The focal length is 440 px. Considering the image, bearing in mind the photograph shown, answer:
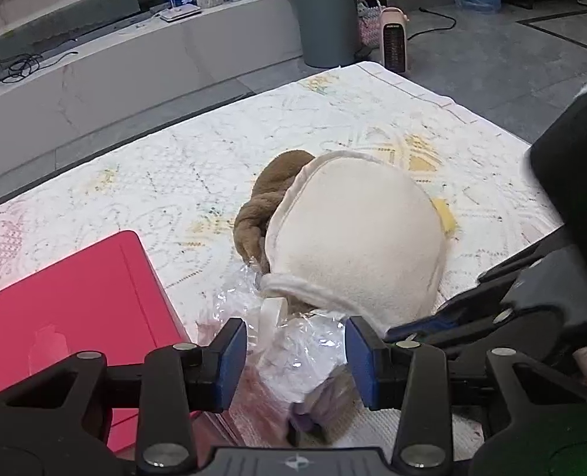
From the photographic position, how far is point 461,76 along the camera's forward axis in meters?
1.439

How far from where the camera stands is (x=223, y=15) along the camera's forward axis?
1.471 metres

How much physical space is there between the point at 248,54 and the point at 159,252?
143.9 cm

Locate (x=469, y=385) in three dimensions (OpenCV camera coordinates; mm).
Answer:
(39, 33, 88)

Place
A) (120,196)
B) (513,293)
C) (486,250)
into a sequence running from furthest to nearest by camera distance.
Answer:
(120,196), (486,250), (513,293)

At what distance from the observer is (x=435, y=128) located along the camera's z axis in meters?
0.449

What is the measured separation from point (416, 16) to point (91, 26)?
1.576 m

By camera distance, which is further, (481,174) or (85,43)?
(85,43)

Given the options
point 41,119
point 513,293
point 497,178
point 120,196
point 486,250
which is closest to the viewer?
point 513,293

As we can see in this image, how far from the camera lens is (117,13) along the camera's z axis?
1508 millimetres

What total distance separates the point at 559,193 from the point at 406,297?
0.170m

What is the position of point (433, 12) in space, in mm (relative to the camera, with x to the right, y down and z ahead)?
(751, -1203, 2045)

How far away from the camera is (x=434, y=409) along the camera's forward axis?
0.241 feet

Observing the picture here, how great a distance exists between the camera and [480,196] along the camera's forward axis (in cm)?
36.3

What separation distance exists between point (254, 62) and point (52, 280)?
161.3 cm

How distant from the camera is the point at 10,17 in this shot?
4.146 ft

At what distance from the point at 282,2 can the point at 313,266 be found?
159.7 cm

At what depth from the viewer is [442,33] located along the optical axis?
70.72 inches

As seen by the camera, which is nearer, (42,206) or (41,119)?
(42,206)

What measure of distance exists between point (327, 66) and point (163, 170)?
4.298ft

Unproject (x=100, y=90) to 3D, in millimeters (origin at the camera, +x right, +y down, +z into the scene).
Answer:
(-697, -531, 1419)

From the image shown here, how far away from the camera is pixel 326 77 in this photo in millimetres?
579

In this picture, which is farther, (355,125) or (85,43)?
(85,43)
